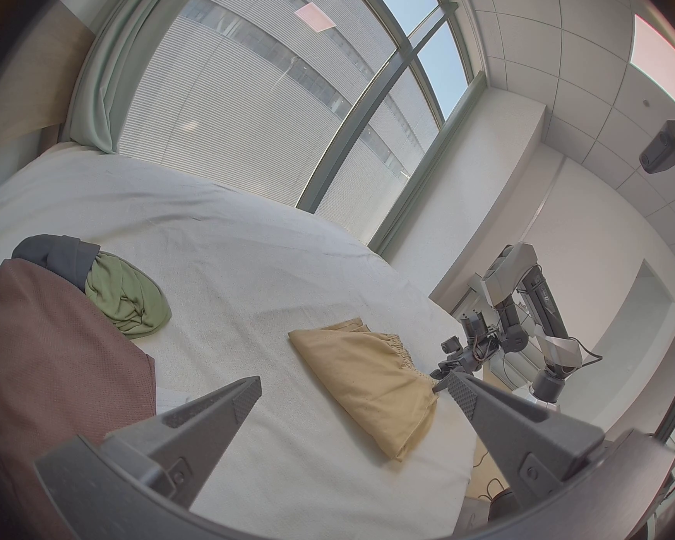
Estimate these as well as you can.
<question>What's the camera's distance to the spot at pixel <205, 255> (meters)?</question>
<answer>approximately 0.390 meters</answer>
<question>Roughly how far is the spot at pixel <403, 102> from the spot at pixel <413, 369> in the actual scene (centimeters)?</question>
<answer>approximately 205.4 centimeters</answer>
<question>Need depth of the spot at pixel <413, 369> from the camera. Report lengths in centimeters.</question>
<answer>approximately 38.9 centimeters</answer>
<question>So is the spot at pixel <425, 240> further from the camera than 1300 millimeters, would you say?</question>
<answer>yes</answer>
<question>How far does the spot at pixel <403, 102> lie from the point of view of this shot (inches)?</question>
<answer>approximately 56.1 inches</answer>
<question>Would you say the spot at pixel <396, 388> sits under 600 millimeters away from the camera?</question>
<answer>yes</answer>
